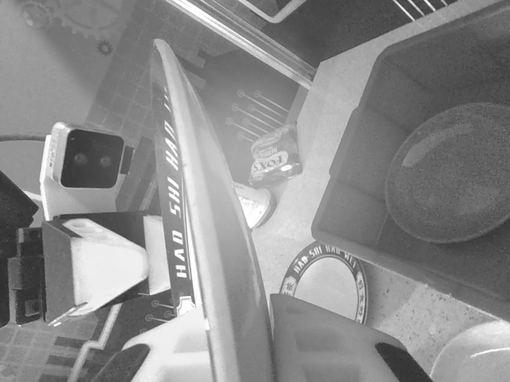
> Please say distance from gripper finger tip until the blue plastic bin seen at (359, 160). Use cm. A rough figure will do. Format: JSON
{"result_cm": 31}
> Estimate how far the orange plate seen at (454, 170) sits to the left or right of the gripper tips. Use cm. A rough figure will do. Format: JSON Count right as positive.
{"right_cm": 21}
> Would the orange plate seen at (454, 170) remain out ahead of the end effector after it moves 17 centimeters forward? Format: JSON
{"result": true}
